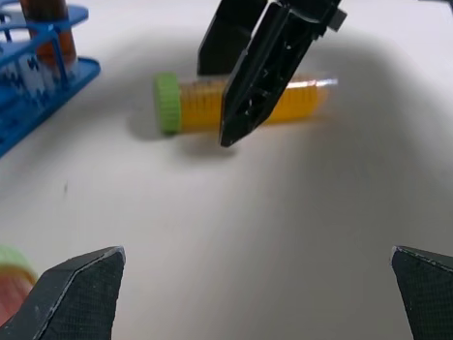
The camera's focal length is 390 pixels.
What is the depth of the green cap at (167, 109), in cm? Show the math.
Actual span ≈ 3.4 cm
Edge pixels: (165, 72), (169, 132)
Span in pixels = √((169 − 165)² + (132 − 72)²) = 60 px
Distance = focal length × actual span ÷ span in pixels = 390 × 3.4 ÷ 60 = 22.1 cm
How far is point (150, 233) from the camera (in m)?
0.17
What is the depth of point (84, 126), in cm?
24.0
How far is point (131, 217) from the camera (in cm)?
17.9
